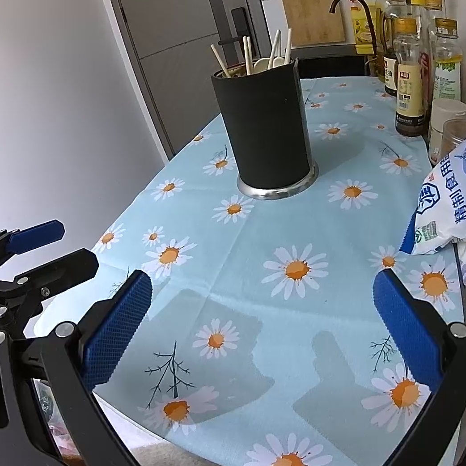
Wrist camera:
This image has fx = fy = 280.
### Suppose the fingers open to 5 cm. Is the black holder near column 262, row 107 too wide to slip between them?
Yes

### Given the location of the blue daisy-print cloth near column 262, row 359, what camera-frame translation (left/right, up/down, forward/back) would bring the pale chopstick near column 277, row 38 to it? In cm, please. Round it.
2 cm left; 34 cm down; 12 cm back

### In this wrist-camera image, is the black holder near column 262, row 107 closer to the camera than the blue daisy-print cloth near column 262, row 359 or farther from it?
Farther

### Direction in the image for moving the black holder near column 262, row 107 to the blue daisy-print cloth near column 262, row 359? Answer up or down.
Down

